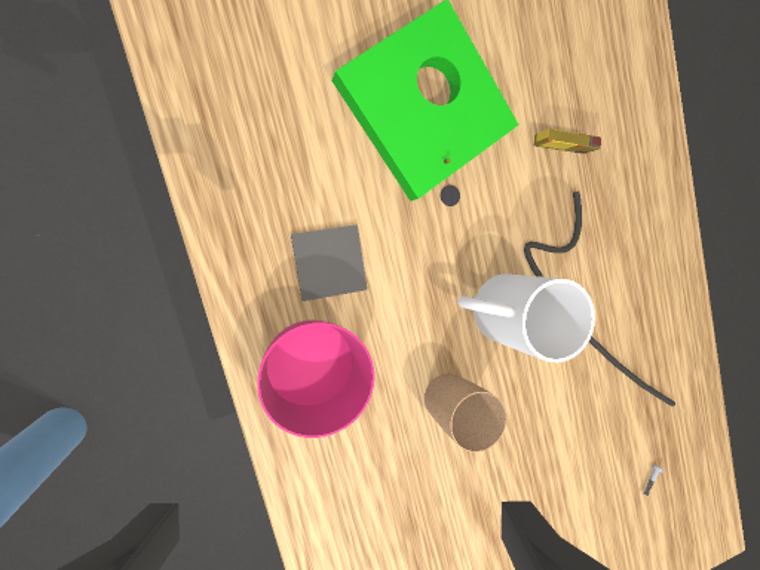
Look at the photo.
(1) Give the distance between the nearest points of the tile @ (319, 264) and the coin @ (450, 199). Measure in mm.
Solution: 86 millimetres
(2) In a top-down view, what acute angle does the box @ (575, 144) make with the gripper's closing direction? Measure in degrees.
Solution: 4 deg
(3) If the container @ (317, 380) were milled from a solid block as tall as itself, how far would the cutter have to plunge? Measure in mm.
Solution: 53 millimetres
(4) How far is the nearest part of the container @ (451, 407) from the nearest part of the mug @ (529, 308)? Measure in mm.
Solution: 45 millimetres
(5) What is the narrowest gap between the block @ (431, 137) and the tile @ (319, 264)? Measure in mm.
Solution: 55 millimetres
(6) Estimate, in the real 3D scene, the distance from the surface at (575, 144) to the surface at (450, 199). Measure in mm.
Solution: 133 millimetres
